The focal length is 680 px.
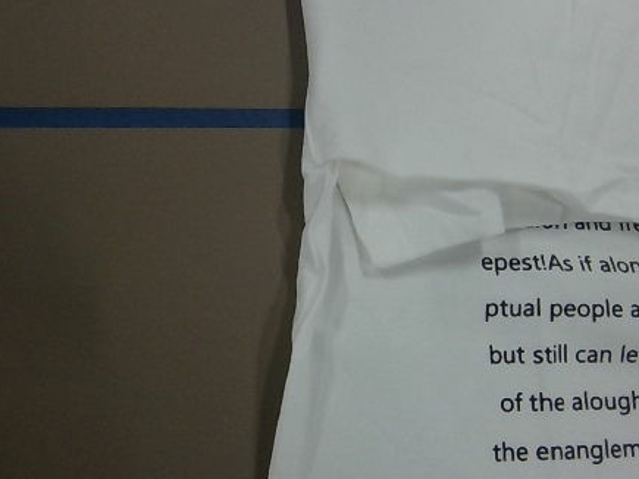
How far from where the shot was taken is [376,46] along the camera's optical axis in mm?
349

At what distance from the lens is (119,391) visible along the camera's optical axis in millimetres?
293

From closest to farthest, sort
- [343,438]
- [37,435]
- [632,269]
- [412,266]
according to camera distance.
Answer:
[37,435], [343,438], [412,266], [632,269]

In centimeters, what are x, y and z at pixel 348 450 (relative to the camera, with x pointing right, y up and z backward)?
(1.3, -9.5, -30.9)

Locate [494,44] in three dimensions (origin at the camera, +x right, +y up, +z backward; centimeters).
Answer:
(9.1, 10.1, -36.5)

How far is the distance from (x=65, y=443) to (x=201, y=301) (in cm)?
8.4

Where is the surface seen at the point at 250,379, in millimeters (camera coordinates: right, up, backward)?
(-31, -63, -307)

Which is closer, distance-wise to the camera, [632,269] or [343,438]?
[343,438]

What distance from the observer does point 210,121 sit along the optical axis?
1.060ft

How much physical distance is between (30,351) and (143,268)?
0.06 meters

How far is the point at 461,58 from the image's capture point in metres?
0.36

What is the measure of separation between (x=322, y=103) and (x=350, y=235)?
0.07m

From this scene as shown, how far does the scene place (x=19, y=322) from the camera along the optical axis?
288mm

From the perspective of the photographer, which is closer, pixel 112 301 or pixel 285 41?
pixel 112 301

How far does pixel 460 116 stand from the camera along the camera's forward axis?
35.2cm

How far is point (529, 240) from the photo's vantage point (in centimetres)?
35.0

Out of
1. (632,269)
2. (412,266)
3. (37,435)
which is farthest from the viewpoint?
(632,269)

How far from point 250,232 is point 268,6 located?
0.12 m

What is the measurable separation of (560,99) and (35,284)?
0.909 ft

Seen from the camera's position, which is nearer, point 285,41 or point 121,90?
point 121,90

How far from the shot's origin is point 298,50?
0.34 metres

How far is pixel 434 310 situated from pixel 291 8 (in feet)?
0.54

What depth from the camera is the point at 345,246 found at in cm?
32.6
